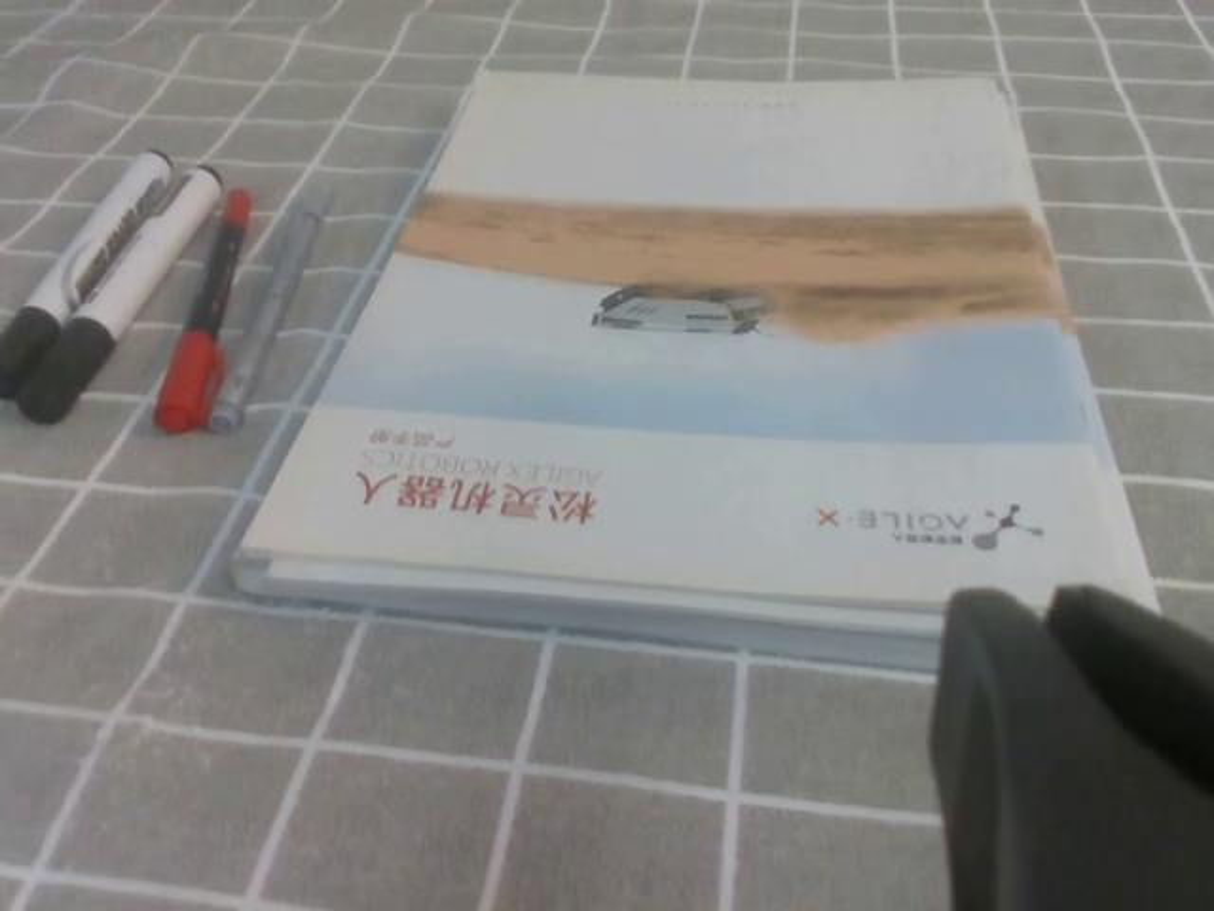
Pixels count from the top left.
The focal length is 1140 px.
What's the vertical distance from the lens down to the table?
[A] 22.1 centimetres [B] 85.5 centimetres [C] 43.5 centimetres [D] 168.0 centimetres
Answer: A
